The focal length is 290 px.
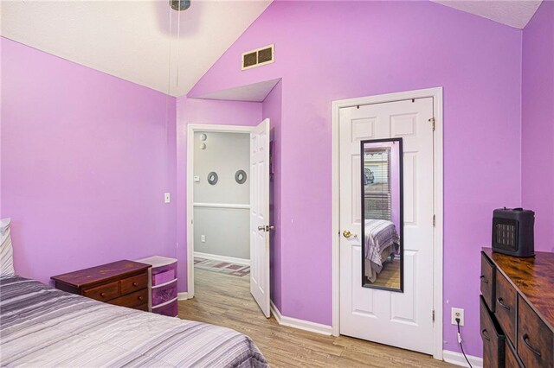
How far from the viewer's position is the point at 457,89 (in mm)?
2262

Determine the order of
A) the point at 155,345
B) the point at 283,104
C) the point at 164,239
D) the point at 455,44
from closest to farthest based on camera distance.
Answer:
the point at 155,345 < the point at 455,44 < the point at 283,104 < the point at 164,239

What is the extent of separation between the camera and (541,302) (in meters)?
0.92

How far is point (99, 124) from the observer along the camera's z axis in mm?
2775

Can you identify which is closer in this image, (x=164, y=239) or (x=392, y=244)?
(x=392, y=244)

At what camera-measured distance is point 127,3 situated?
7.71 ft

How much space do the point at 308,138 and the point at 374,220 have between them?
98 centimetres

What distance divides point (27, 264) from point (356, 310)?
275cm

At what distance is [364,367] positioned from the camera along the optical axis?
2178mm

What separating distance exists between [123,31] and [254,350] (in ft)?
9.08

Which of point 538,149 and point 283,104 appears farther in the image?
point 283,104

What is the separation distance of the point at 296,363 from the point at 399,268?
1.15 m

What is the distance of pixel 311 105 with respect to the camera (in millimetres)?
2791

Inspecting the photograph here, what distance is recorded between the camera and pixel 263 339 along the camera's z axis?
2592 millimetres

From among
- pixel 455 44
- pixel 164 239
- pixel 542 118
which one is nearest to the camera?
pixel 542 118

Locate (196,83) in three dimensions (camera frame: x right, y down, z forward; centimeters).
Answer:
(-99, -123, 350)

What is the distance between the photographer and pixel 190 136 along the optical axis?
3578 millimetres

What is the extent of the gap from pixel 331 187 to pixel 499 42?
1.67m

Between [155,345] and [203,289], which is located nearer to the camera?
[155,345]

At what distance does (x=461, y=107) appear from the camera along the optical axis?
2.25m

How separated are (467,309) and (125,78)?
378cm

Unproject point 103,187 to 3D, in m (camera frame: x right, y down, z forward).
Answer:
(-1.70, 0.04, 2.80)

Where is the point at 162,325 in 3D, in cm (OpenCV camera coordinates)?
(-55, 67, 137)
